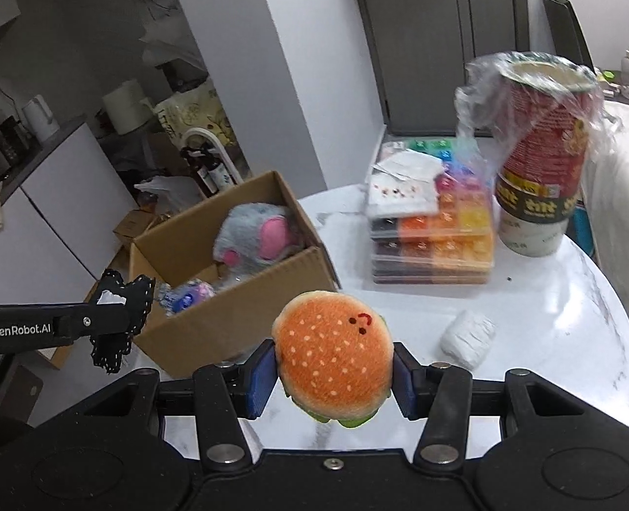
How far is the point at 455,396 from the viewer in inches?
3.01

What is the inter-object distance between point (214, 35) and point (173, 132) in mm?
415

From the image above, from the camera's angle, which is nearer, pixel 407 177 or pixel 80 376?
pixel 407 177

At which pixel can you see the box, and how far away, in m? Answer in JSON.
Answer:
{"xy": [245, 309], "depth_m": 0.325}

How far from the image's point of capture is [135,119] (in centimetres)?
166.0

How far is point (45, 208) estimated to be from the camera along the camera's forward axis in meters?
1.31

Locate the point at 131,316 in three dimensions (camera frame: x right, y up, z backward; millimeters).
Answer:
(-120, -39, -214)

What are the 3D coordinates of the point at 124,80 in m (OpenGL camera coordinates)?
(-1.193, 1.087, -1.866)

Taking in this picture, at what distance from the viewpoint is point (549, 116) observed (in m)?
0.24

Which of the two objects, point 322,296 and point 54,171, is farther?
point 54,171

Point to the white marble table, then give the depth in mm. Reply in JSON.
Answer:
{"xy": [543, 328], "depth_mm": 301}

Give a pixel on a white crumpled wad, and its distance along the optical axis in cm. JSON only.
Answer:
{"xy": [467, 330], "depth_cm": 29.5}

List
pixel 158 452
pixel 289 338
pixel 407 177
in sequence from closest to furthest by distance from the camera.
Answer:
pixel 158 452, pixel 289 338, pixel 407 177

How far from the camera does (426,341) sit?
334mm

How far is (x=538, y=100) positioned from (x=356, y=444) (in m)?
0.33

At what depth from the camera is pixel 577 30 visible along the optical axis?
886mm

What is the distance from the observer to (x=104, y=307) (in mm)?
195

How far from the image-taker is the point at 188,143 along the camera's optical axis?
112.0cm

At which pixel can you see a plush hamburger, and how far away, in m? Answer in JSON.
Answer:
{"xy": [332, 354], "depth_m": 0.123}

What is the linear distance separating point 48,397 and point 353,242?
1.73 meters

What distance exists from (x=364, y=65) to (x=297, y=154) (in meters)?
0.78
